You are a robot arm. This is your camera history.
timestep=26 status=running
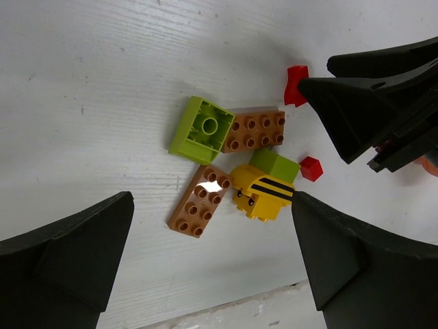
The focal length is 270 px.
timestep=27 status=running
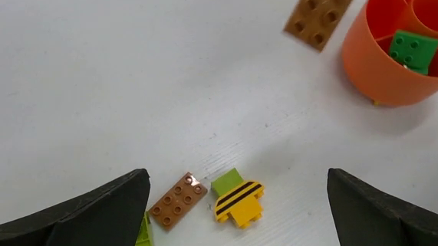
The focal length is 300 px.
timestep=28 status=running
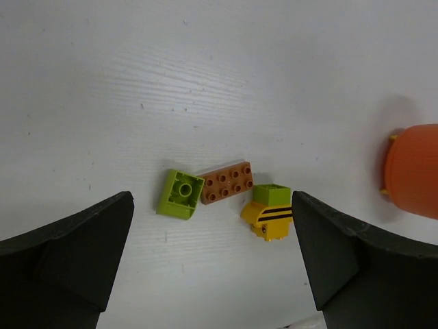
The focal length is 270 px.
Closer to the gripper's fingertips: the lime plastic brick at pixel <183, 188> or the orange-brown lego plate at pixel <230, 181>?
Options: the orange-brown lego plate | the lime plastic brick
the lime plastic brick
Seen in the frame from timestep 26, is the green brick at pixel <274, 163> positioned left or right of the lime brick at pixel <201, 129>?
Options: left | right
right
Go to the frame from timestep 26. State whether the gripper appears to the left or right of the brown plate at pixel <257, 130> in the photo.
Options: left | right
left
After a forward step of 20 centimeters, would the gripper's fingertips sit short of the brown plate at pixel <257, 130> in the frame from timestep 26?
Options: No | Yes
No
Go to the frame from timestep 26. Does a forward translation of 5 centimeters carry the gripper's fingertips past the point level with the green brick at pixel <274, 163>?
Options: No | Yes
No
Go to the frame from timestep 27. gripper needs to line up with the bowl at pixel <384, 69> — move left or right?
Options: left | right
right
